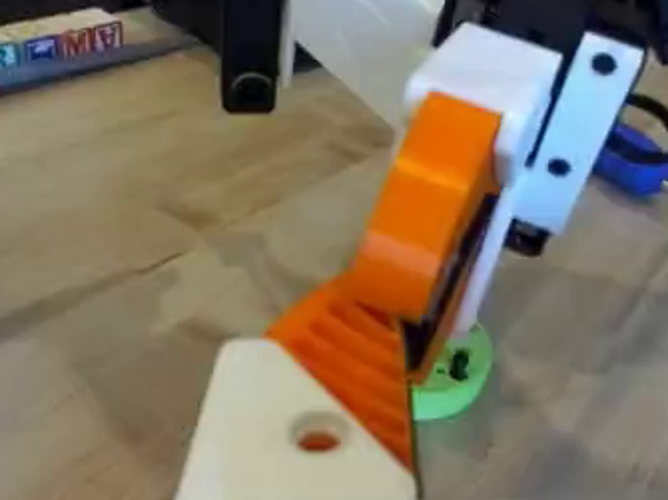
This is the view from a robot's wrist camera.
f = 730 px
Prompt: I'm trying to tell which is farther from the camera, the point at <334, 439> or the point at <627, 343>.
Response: The point at <627, 343>

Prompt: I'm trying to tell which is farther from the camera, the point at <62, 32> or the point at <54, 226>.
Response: The point at <62, 32>

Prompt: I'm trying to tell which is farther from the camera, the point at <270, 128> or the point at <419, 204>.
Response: The point at <270, 128>

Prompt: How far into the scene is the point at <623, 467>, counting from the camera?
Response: Around 35.3 cm

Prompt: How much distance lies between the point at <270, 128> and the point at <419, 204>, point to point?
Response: Around 45.6 cm

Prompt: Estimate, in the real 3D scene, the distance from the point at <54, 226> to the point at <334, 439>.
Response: Around 37.0 cm

